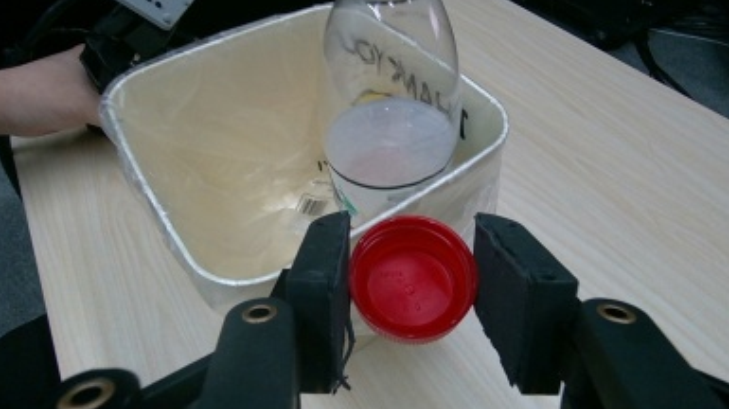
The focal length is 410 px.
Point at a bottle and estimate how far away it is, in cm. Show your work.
Location: (392, 122)
Endpoints: (326, 108), (461, 108)
Apparent size = 461 - 326 = 135 px
True size: about 5.8 cm
Depth = focal length * true size / apparent size = 410 * 5.8 / 135 = 17.6 cm
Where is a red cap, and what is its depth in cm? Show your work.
Location: (411, 266)
Endpoints: (413, 216), (413, 341)
Apparent size = 341 - 216 = 125 px
True size: about 2.9 cm
Depth = focal length * true size / apparent size = 410 * 2.9 / 125 = 9.5 cm
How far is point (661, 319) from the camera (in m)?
0.284
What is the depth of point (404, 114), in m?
0.166
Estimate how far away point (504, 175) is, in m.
0.367
